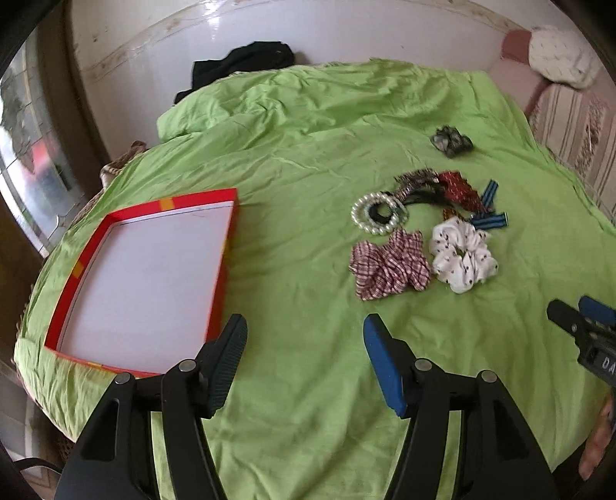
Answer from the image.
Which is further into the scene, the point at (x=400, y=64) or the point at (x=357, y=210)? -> the point at (x=400, y=64)
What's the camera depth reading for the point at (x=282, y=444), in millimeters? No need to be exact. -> roughly 130 millimetres
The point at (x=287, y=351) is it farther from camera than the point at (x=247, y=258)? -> no
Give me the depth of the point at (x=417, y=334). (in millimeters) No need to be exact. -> roughly 180 millimetres
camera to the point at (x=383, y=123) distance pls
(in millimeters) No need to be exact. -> roughly 476 millimetres
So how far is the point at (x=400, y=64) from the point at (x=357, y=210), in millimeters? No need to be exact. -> roughly 526 millimetres
